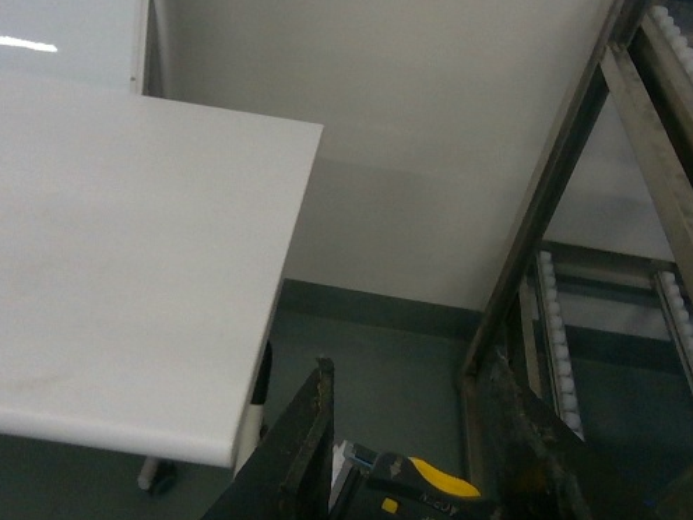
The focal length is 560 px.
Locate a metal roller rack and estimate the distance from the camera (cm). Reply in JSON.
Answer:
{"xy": [683, 190], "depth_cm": 59.9}

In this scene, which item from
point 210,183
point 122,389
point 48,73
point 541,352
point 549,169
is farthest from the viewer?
point 541,352

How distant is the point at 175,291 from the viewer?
488 mm

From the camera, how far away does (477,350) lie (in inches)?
48.70

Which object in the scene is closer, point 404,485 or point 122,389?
point 404,485

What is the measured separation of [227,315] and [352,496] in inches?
15.53

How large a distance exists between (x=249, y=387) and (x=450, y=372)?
103.6cm

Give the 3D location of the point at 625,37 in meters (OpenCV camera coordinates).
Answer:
(0.408, -0.326, 0.809)

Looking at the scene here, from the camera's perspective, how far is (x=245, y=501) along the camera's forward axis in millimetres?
68

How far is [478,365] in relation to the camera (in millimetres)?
1267

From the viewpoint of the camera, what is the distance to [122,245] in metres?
0.53

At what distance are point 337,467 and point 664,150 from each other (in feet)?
2.27

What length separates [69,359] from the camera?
0.42 m

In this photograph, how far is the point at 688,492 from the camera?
0.47 m

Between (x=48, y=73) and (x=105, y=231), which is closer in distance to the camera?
(x=105, y=231)

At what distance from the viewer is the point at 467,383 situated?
128.3 cm

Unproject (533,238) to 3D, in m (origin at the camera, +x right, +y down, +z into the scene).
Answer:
(0.348, -0.040, 1.040)

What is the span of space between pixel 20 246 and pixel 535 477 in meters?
0.54
